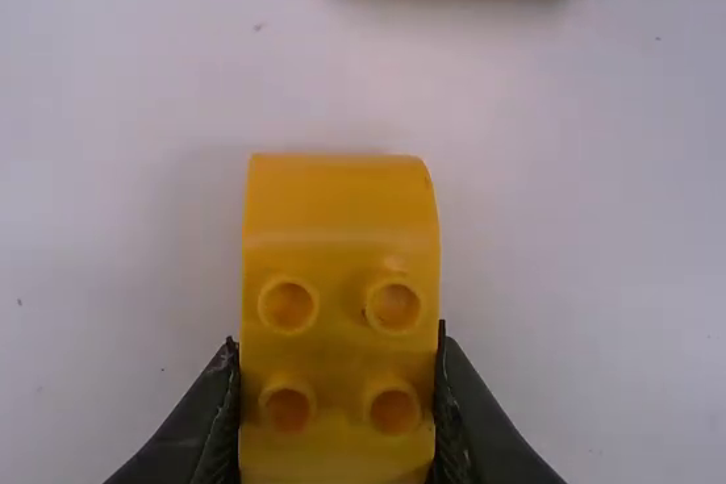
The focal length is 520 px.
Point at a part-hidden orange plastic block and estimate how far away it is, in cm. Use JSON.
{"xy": [341, 228], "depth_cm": 8.1}
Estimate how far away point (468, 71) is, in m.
0.105
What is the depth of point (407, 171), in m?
0.090
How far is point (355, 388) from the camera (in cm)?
7.8
